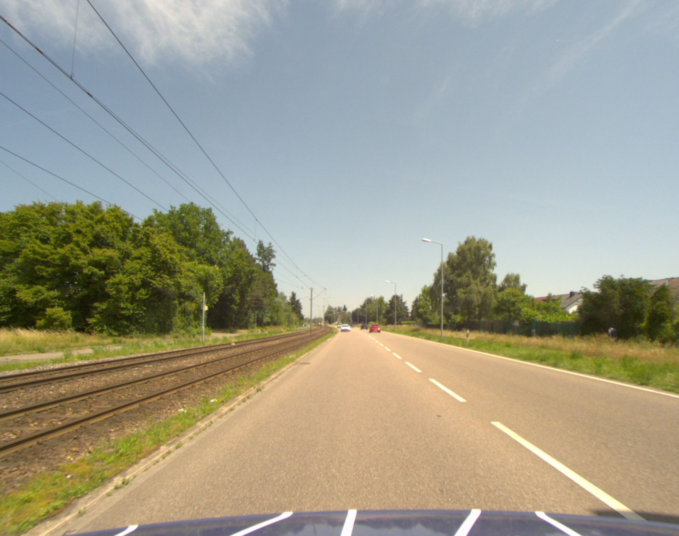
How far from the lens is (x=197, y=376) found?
37.9ft

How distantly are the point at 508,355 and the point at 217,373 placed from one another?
12167 millimetres

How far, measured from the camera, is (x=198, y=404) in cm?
702

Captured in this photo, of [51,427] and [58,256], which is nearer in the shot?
[51,427]

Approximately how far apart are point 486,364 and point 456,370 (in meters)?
2.47

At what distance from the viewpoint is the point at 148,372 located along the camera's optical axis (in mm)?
11998

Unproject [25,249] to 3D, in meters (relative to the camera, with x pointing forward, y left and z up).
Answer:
(30.31, 24.59, 1.22)

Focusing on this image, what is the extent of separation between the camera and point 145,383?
9.49m

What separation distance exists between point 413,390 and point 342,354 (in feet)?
35.8

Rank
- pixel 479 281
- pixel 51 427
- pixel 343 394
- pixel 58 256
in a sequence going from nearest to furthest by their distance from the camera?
pixel 51 427 → pixel 343 394 → pixel 58 256 → pixel 479 281

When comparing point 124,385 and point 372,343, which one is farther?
point 372,343

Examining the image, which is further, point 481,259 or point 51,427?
point 481,259

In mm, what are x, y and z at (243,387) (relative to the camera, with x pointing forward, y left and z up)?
(8724, 2355, -2959)

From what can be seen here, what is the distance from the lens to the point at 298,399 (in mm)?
8031

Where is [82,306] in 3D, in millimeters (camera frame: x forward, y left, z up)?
(30467, 20839, -3329)

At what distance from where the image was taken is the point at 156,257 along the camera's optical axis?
105ft

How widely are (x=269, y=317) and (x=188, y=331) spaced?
32820 millimetres

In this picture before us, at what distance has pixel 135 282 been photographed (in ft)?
99.4

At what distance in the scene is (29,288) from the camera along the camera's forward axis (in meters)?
27.9

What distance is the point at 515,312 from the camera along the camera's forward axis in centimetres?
4295

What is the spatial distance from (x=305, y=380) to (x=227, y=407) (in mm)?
4085

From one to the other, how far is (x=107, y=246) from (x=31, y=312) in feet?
26.5

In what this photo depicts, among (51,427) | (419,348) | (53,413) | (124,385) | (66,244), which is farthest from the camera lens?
(66,244)
